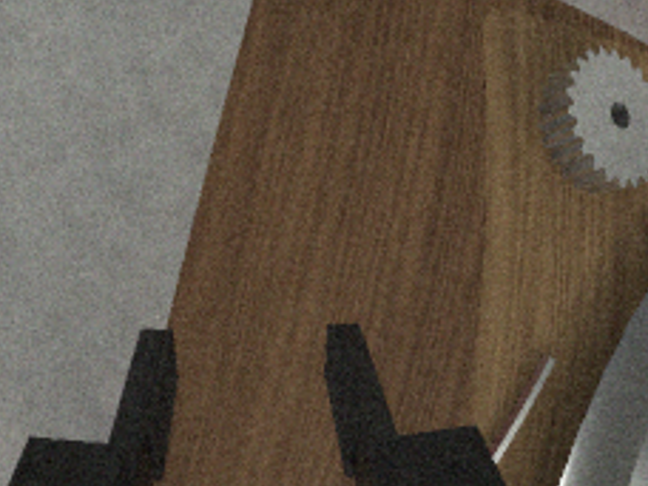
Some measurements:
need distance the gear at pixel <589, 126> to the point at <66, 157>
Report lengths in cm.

Close to 80.5 centimeters.

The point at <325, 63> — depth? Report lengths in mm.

Maybe 174 millimeters.

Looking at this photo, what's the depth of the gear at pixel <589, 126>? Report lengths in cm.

Looks like 17.1 centimeters.

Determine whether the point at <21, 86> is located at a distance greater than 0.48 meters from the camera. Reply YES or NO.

YES

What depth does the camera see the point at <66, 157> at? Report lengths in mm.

It's 772 millimeters away.

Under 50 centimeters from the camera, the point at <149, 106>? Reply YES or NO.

NO

